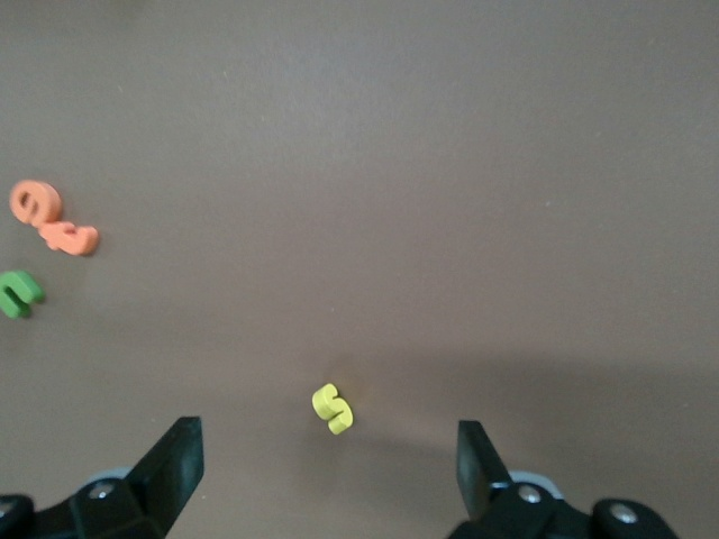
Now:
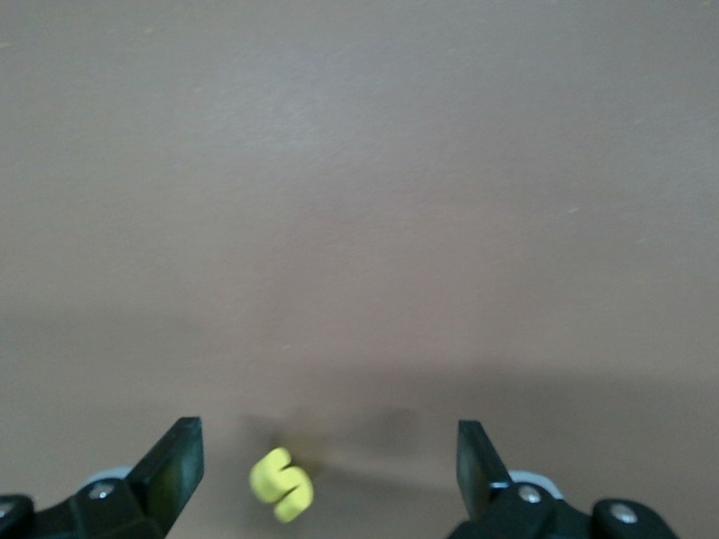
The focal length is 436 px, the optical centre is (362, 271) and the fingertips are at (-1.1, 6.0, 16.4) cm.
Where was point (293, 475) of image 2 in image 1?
[340, 404]
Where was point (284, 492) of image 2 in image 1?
[335, 413]
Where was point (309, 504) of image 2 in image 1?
[350, 424]
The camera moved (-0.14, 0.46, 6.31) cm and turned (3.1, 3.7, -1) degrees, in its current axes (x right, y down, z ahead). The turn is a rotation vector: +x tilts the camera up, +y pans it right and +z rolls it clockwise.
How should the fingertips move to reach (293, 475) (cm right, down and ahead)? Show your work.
Match in image 1: (340, 404)
Lens distortion: small
Without the rotation = (340, 404) rotated by (-3.1, -3.7, 1) degrees = (308, 430)
Parallax in y = 430 - 475 = -45 px
Pixels from centre = 430 - 271 = 159 px
Depth = (focal length * move down - pixels from centre * move ahead) / parallax = (436 * 0.46 - 159 * 6.31) / (-45) = (200.56 - 1003.29) / (-45) = -802.73 / (-45) = 17.8 cm
Right of the camera = (x - centre x) * depth / focal length = (293 - 362) * 17.8 / 436 = -2.8 cm
Down from the camera = (y - centre y) * depth / focal length = (475 - 271) * 17.8 / 436 = 8.3 cm
From the fingertips = (right, down, depth) - fingertips = (-2.8, 8.3, 17.8) - (-1.1, 6.0, 16.4) = (-1.7, 2.3, 1.4) cm
Would the fingertips close on that exact spot? no
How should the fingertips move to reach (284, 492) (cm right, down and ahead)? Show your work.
Match in image 1: (335, 413)
Lens distortion: small
Without the rotation = (335, 413) rotated by (-3.1, -3.7, 1) degrees = (303, 440)
Parallax in y = 440 - 492 = -52 px
Pixels from centre = 440 - 271 = 169 px
Depth = (focal length * move down - pixels from centre * move ahead) / parallax = (436 * 0.46 - 169 * 6.31) / (-52) = (200.56 - 1066.39) / (-52) = -865.83 / (-52) = 16.7 cm
Right of the camera = (x - centre x) * depth / focal length = (284 - 362) * 16.7 / 436 = -3.0 cm
Down from the camera = (y - centre y) * depth / focal length = (492 - 271) * 16.7 / 436 = 8.5 cm
From the fingertips = (right, down, depth) - fingertips = (-3.0, 8.5, 16.7) - (-1.1, 6.0, 16.4) = (-1.9, 2.5, 0.3) cm
Would the fingertips close on that exact spot? no
